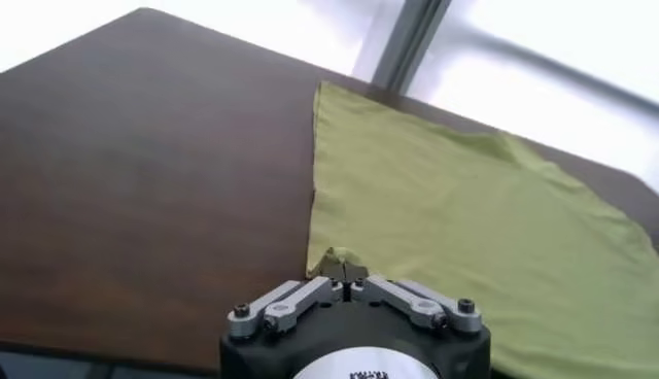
Between the spot at pixel <120, 358> and the spot at pixel <366, 165>, the object deeper in the scene is the spot at pixel <366, 165>.
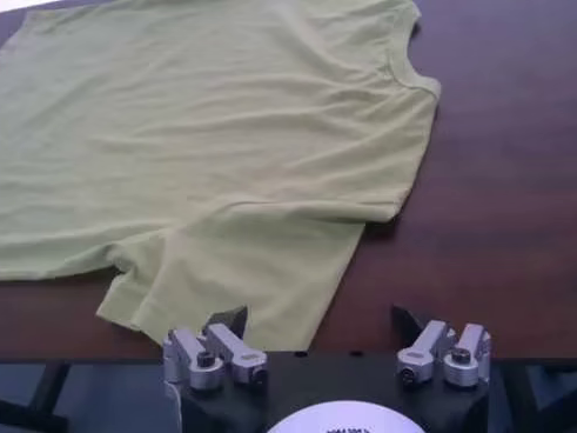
Between the spot at pixel <460, 379> and the spot at pixel <172, 301>, the object deeper in the scene is the spot at pixel <172, 301>.
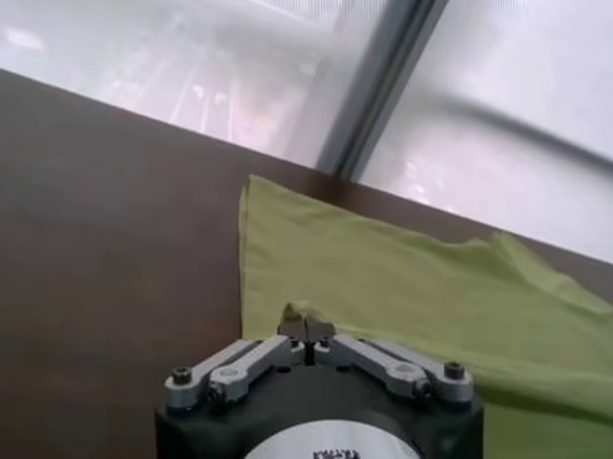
Between the spot at pixel <348, 166> and the spot at pixel <566, 434>, the object deeper in the scene is the spot at pixel <348, 166>.
